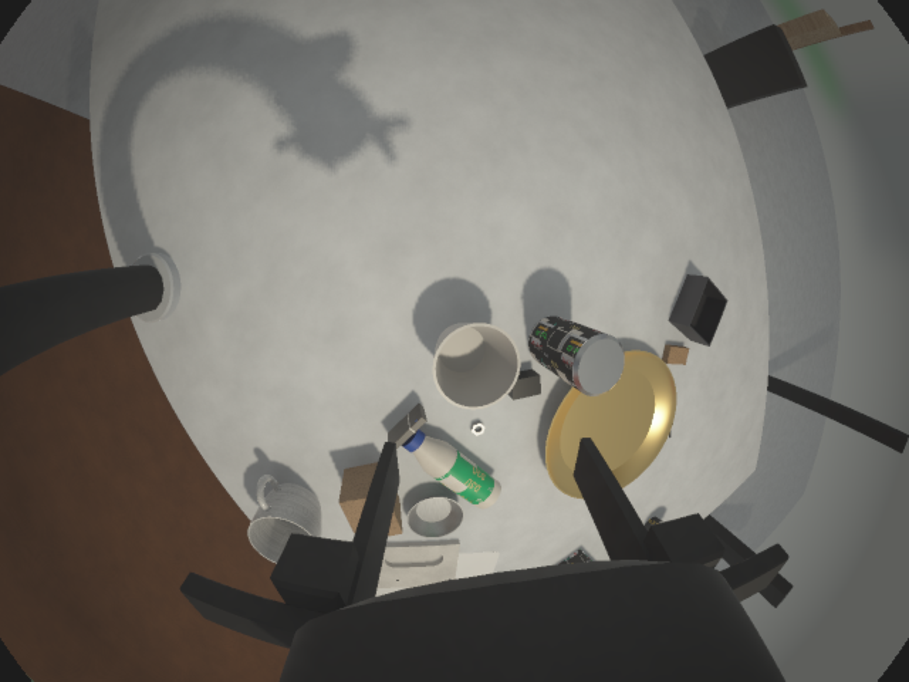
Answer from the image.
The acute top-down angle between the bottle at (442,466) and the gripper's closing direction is 46 degrees.
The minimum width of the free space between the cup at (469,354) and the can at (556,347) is 4.0 centimeters.
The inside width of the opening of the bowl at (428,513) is 7.9 centimeters.
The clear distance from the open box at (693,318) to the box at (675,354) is 1.6 centimeters.
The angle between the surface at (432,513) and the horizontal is 1 degree.
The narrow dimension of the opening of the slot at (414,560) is 3.6 centimeters.
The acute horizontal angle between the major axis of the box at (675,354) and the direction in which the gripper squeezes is 7 degrees.
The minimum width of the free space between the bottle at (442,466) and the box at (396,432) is 0.5 centimeters.
